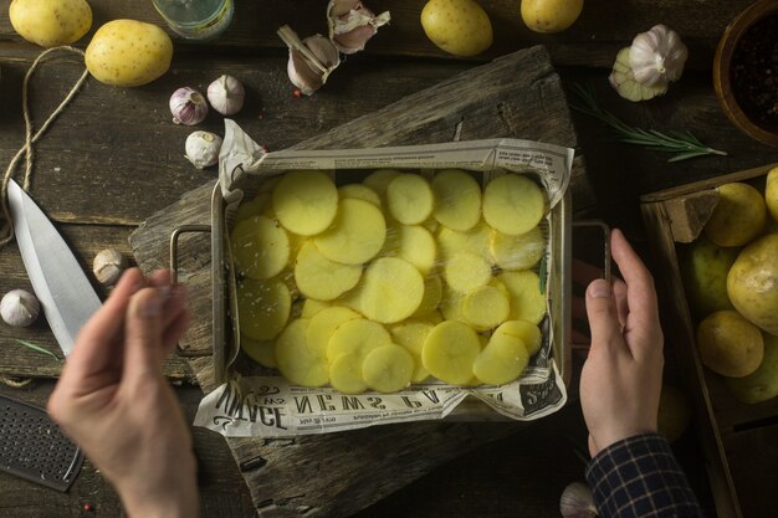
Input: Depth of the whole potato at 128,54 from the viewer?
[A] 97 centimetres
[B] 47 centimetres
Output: A
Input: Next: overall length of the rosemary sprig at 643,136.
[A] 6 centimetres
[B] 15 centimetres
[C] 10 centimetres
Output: B
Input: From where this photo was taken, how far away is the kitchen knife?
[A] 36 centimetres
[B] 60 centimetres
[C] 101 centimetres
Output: C
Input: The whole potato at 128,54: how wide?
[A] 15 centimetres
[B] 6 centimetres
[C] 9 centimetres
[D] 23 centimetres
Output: B
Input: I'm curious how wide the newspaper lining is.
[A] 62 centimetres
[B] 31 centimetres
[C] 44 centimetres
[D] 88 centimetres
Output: B
